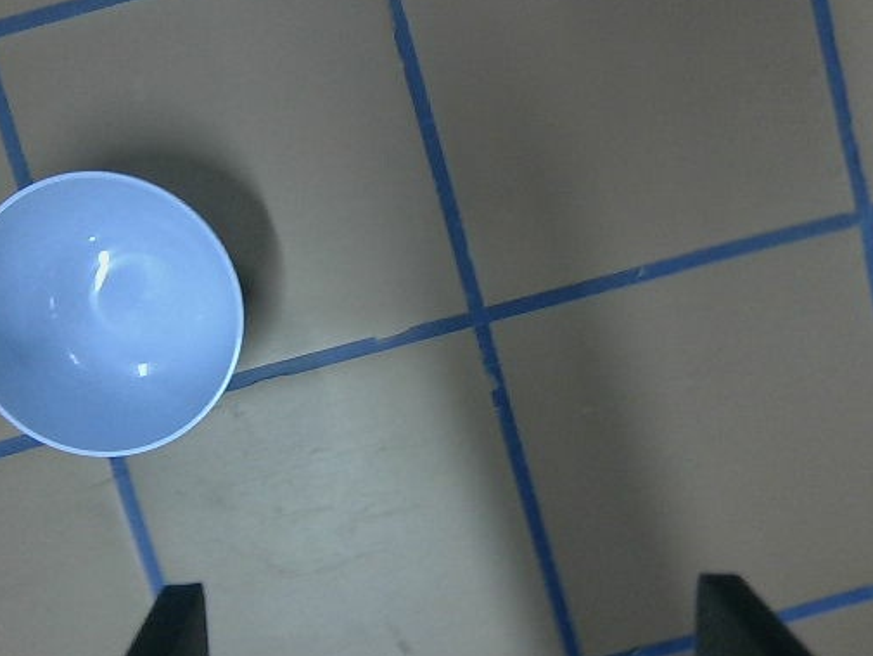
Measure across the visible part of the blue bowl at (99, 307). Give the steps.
Physical size ≈ 14.9 cm
Edges: (55, 445), (142, 182)
Apparent size = √((142 − 55)² + (445 − 182)²) = 277 px
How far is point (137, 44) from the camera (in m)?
0.474
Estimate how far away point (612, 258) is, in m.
0.487
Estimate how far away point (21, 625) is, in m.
0.509
